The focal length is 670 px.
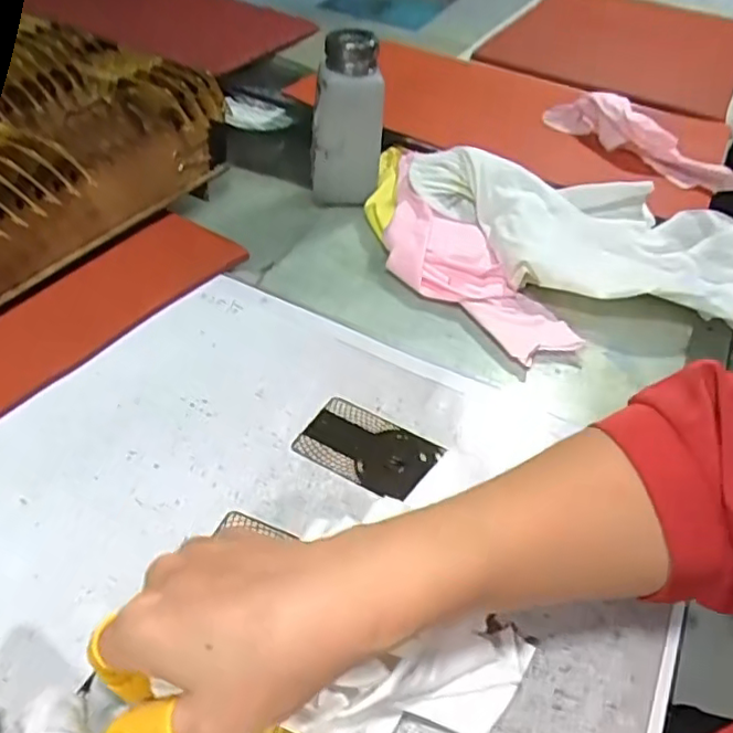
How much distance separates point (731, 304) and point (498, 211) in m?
0.18

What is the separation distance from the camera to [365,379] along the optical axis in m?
0.42

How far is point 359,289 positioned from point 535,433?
170 mm

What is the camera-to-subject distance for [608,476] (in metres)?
0.27

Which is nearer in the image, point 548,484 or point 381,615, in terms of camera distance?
point 381,615

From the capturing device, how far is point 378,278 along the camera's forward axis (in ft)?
1.65

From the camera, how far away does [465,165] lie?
0.55 meters

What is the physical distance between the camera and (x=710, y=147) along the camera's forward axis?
74.4 cm

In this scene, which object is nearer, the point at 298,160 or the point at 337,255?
the point at 337,255

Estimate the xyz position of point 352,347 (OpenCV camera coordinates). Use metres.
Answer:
(-0.009, -0.013, 0.439)

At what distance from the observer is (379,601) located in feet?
0.76

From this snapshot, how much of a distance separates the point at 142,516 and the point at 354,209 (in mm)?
331

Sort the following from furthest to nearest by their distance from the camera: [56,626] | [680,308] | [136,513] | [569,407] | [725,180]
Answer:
[725,180] > [680,308] > [569,407] > [136,513] > [56,626]

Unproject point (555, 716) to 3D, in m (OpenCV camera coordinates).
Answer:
(0.079, 0.146, 0.280)

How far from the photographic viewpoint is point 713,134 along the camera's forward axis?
0.71 metres

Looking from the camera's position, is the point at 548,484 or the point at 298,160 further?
the point at 298,160

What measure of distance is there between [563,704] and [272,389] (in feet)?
0.74

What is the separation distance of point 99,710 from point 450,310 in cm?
32.1

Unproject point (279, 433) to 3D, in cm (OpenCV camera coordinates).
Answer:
(-4.9, 3.8, 38.0)

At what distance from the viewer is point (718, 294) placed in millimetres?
484

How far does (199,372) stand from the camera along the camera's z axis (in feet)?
1.33

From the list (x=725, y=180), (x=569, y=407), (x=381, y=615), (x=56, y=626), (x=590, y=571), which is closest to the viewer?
(x=381, y=615)

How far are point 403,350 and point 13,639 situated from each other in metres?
0.27
